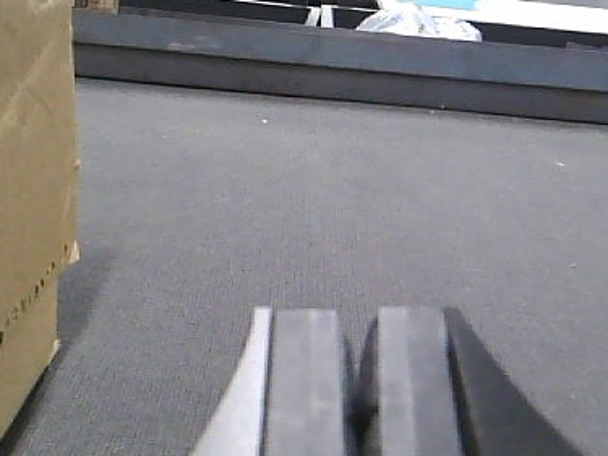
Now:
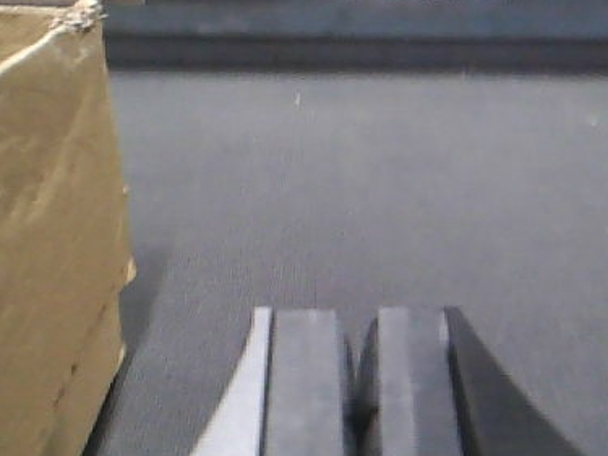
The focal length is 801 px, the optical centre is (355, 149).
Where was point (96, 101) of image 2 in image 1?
[57, 56]
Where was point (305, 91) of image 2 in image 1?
[272, 114]
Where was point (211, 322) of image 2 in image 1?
[156, 320]
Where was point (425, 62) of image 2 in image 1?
[395, 98]
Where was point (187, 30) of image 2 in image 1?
[156, 44]
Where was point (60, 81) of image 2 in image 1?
[21, 19]
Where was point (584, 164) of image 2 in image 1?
[551, 202]
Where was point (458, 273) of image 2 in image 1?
[419, 292]
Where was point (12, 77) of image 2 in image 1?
out of view
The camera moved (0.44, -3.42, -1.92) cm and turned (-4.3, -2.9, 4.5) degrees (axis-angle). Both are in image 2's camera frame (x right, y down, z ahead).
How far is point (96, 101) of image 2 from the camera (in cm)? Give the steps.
Match in image 1: (57, 56)
Lens distortion: small
Without the rotation = (57, 56) rotated by (4.3, 2.9, -4.5) degrees = (91, 19)
Disparity in y = 19 - 101 = -82 px
Pixels from centre = 19 - 149 = -130 px
Depth = (focal length · move down - pixels from centre · move ahead) / disparity = (801 · (-3.42) - (-130) · (-1.92)) / (-82) = (-2739.42 - 249.6) / (-82) = -2989.02 / (-82) = 36.5 cm
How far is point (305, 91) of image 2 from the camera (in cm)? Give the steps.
Match in image 1: (272, 114)
Lens distortion: small
Without the rotation = (272, 114) rotated by (4.3, 2.9, -4.5) degrees = (308, 59)
Disparity in y = 59 - 91 = -32 px
Pixels from centre = 59 - 149 = -90 px
Depth = (focal length · move down - pixels from centre · move ahead) / disparity = (801 · (-3.42) - (-90) · (-1.92)) / (-32) = (-2739.42 - 172.8) / (-32) = -2912.22 / (-32) = 91.0 cm
